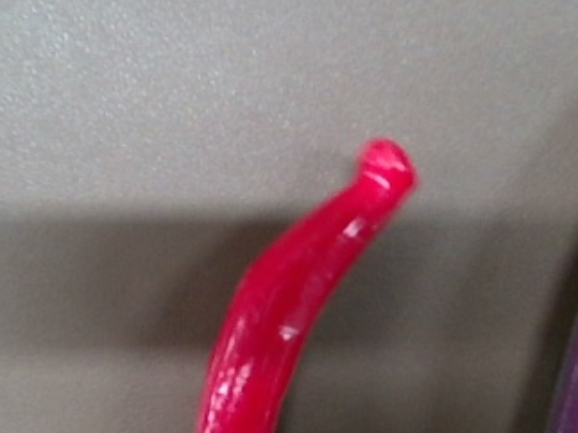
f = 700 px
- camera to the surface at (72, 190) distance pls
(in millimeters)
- I'd estimate 135 mm.
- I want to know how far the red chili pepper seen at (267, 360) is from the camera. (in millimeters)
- Approximately 133 mm.
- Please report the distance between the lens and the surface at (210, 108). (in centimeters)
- Depth: 14 cm.
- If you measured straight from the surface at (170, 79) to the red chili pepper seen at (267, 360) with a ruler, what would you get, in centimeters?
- ~6 cm
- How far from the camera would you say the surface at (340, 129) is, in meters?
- 0.14 m.
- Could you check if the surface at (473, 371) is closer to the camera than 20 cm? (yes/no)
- yes
